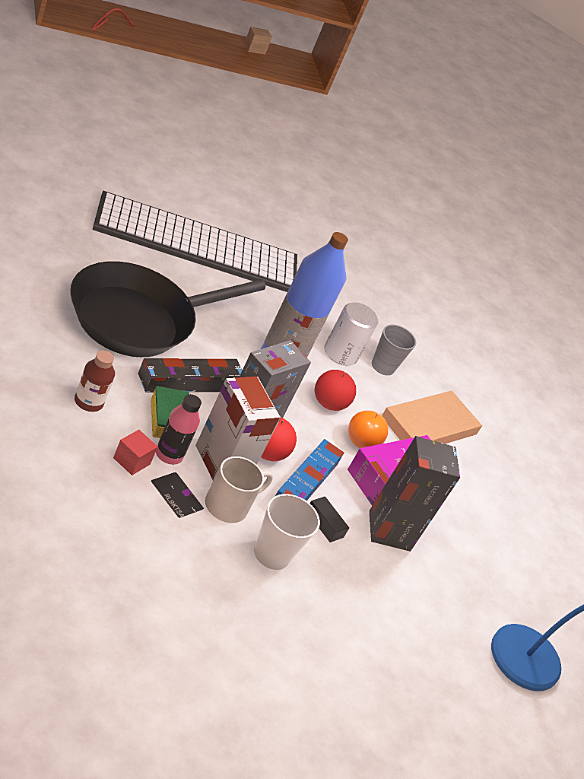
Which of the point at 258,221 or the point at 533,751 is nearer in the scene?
the point at 533,751

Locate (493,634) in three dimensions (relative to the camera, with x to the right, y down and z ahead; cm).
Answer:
(33.9, 41.4, 207.3)

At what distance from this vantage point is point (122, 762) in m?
1.654

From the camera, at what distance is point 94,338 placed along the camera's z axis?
222.9cm

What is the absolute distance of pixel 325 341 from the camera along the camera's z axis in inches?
97.83

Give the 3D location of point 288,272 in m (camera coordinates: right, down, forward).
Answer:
(-0.007, -0.245, 2.582)

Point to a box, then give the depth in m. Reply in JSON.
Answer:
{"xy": [312, 471], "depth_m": 2.145}

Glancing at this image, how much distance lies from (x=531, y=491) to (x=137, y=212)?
977 millimetres

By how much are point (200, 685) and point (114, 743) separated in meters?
0.167

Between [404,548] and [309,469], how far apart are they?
0.701 ft

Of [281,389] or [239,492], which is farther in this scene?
[281,389]

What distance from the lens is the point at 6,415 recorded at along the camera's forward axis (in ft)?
6.649

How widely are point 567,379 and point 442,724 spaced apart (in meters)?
1.042

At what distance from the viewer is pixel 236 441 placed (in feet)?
6.617

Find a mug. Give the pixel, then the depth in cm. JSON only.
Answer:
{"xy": [236, 489], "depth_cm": 198.4}

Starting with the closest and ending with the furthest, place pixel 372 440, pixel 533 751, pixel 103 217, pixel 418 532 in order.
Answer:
pixel 533 751, pixel 418 532, pixel 372 440, pixel 103 217

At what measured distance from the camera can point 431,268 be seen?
283.2 centimetres

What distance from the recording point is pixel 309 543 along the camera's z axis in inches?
81.48

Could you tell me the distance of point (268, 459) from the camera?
7.047ft
